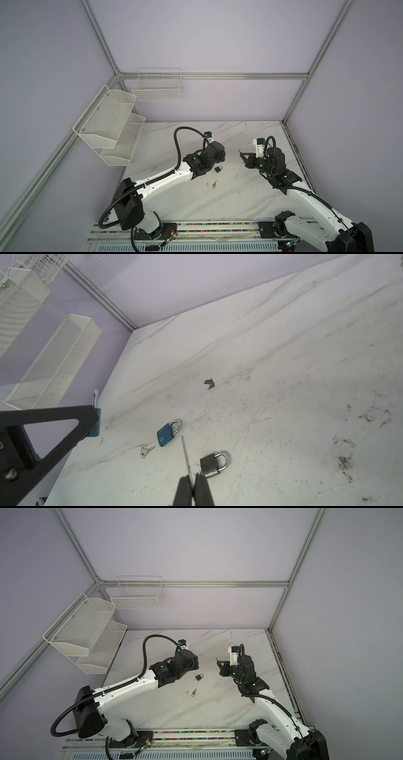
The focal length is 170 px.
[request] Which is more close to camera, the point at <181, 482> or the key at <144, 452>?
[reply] point at <181, 482>
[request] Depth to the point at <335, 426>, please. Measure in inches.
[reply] 9.6
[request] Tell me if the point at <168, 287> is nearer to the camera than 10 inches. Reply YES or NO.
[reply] NO
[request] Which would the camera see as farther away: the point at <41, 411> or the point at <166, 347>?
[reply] point at <166, 347>
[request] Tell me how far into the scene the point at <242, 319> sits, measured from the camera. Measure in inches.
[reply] 17.4
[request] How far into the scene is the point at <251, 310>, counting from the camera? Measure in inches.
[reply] 17.4
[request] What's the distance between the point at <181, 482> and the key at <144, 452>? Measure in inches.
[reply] 14.2
